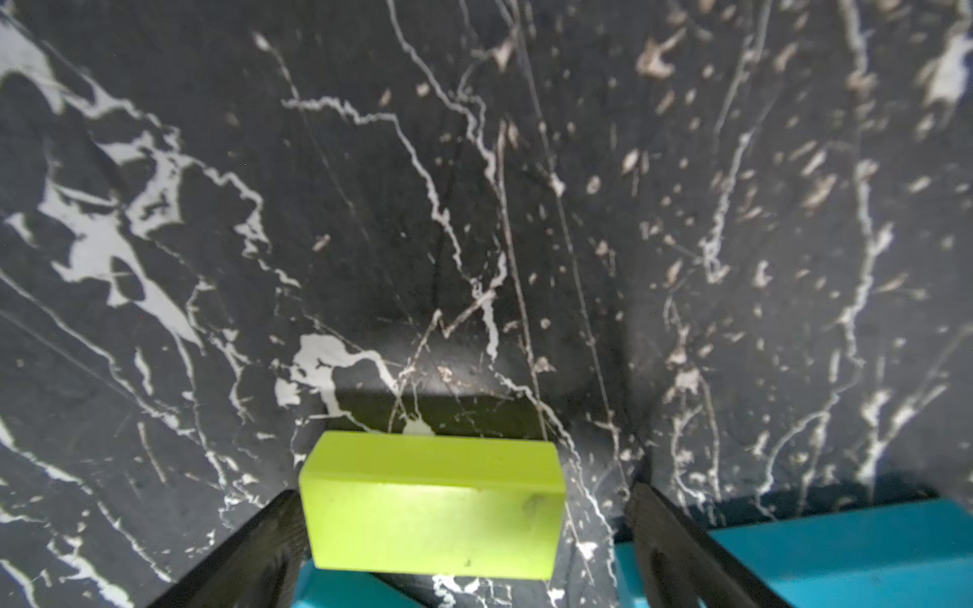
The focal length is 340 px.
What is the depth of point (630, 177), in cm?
6.6
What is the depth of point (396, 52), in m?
0.059
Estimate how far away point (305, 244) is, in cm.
7.2
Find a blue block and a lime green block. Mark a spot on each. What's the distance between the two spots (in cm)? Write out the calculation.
Blue block: pixel (326, 587), depth ≈ 9.8 cm
Lime green block: pixel (413, 505), depth ≈ 7.8 cm
Difference in the image plane ≈ 4.4 cm
Depth difference = 9.8 - 7.8 = 2.0 cm
Straight-line distance = √(difference in the image plane² + depth difference²) = √(4.4² + 2.0²) = 4.8 cm
